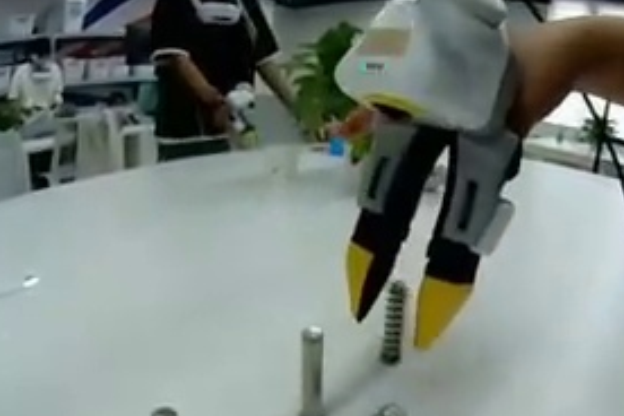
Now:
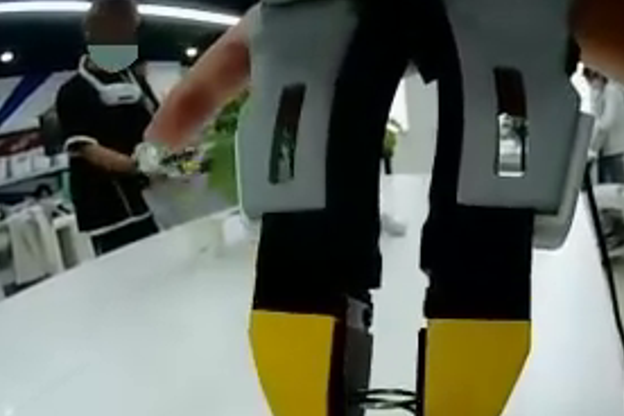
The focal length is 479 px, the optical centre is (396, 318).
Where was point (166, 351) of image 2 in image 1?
[223, 249]
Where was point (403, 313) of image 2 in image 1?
hidden
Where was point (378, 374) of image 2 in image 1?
hidden
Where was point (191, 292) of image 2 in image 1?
[255, 206]
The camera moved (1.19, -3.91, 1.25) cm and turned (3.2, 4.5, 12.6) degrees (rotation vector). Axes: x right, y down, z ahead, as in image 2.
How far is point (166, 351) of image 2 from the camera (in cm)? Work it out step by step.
Match in image 1: (223, 249)
Lens distortion: too large to triangulate
Depth by eye ≈ 50.8 cm
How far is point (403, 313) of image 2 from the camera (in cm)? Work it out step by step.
Match in image 1: hidden, so can't triangulate
Depth by eye ≈ 55.2 cm
